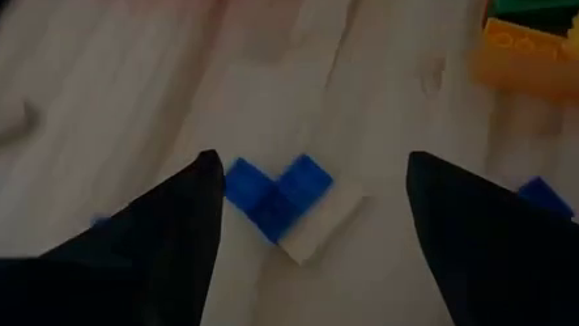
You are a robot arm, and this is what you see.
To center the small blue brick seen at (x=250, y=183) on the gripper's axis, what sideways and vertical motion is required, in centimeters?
3.4 centimeters left; 11.4 centimeters down
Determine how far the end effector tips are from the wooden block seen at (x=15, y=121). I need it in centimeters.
39.8 centimeters
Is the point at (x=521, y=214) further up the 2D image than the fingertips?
no
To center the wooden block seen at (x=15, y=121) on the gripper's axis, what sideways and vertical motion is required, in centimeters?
26.8 centimeters left; 10.1 centimeters down
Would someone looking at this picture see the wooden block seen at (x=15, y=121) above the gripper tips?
yes
